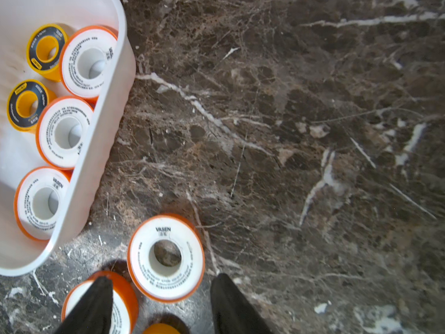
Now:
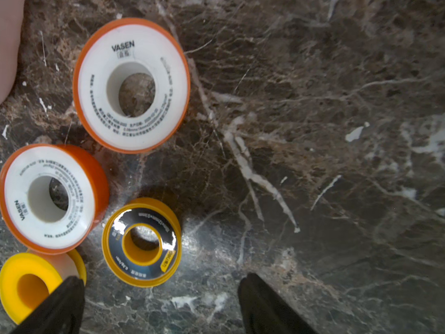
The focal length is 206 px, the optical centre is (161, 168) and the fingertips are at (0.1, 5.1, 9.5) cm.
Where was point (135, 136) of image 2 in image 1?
[164, 289]
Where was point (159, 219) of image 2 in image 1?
out of view
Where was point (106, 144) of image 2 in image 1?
[144, 290]
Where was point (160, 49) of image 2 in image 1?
[186, 237]
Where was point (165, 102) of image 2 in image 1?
[187, 270]
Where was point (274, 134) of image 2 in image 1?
[262, 295]
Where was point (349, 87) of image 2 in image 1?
[316, 273]
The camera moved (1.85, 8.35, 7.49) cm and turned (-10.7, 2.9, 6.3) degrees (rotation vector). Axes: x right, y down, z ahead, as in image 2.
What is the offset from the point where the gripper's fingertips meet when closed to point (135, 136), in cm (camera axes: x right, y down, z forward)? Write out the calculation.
Match in image 1: (164, 289)
Lens distortion: small, but non-square pixels can throw off triangulation
Depth ≈ 12.7 cm
Right of the camera = (x − centre x) × depth ÷ focal length = (135 − 161) × 12.7 ÷ 206 = -1.6 cm
Down from the camera = (y − centre y) × depth ÷ focal length = (136 − 168) × 12.7 ÷ 206 = -2.0 cm
From the fingertips = (right, down, depth) − fingertips = (-1.6, -2.0, 12.7) − (0.1, 5.1, 9.5) = (-1.7, -7.1, 3.2) cm
Between the fingers? no
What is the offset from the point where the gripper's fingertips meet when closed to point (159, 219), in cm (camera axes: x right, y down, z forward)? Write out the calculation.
Match in image 1: out of view, so can't triangulate
Depth ≈ 13.9 cm
Right of the camera ≈ -0.1 cm
Down from the camera ≈ 3.2 cm
From the fingertips = (right, down, depth) − fingertips = (-0.1, 3.2, 13.9) − (0.1, 5.1, 9.5) = (-0.2, -1.9, 4.4) cm
Between the fingers? no
